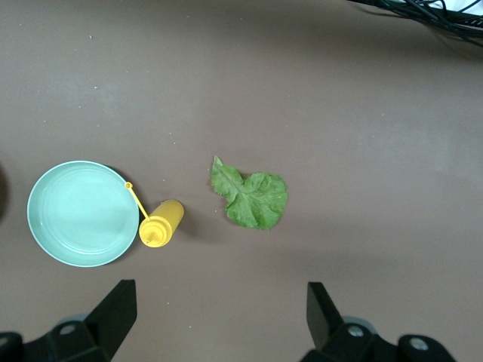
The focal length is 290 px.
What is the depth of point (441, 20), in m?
0.54
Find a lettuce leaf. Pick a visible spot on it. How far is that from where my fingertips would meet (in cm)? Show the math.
Where the fingertips would meet: at (224, 288), depth: about 16.4 cm
Lettuce leaf: at (253, 197), depth: about 56.3 cm
Forward = object depth - fingertip depth = 56.3 - 16.4 = 39.9 cm
Right of the fingertips: about 3.0 cm
Down from the fingertips: about -3.0 cm
Straight-line distance = sqrt(forward^2 + right^2 + down^2) = sqrt(39.9^2 + 3.0^2 + (-3.0)^2) = 40.1 cm
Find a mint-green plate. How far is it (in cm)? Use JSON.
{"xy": [79, 213], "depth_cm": 54.8}
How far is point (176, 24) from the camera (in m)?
0.53
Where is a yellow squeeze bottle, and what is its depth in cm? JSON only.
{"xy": [160, 223], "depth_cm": 41.4}
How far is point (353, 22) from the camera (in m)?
0.54
